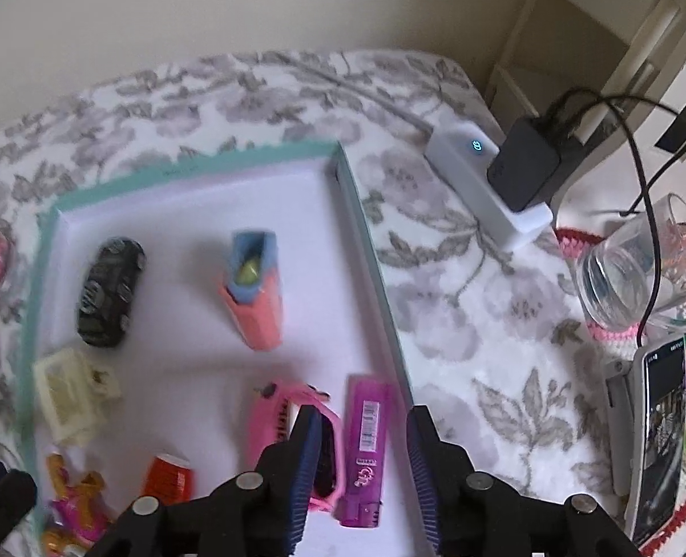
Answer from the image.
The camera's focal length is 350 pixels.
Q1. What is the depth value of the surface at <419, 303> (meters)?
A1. 0.222

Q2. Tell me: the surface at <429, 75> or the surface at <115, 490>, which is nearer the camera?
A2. surface at <115, 490>

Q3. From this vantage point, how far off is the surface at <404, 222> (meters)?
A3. 0.251

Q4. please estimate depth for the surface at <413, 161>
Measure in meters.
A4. 0.283

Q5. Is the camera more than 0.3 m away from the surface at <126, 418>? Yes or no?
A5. No.

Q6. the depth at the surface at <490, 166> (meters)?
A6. 0.233

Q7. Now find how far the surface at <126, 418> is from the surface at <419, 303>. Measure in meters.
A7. 0.196

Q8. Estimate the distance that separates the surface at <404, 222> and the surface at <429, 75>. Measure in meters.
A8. 0.244

